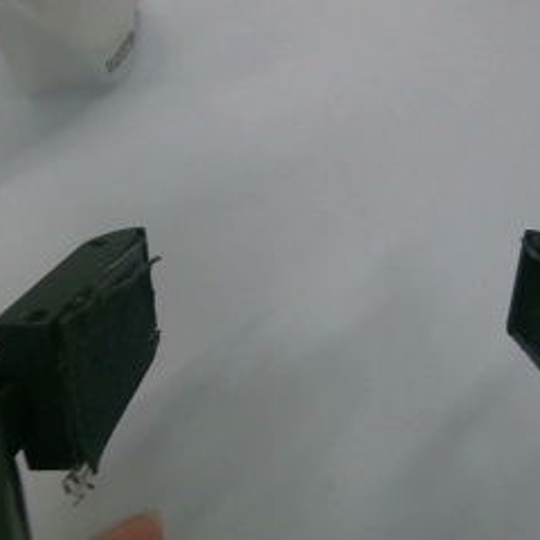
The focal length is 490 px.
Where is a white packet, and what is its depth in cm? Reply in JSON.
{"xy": [64, 39], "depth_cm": 15.8}
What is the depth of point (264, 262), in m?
0.15
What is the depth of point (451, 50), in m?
0.21
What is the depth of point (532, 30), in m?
0.23
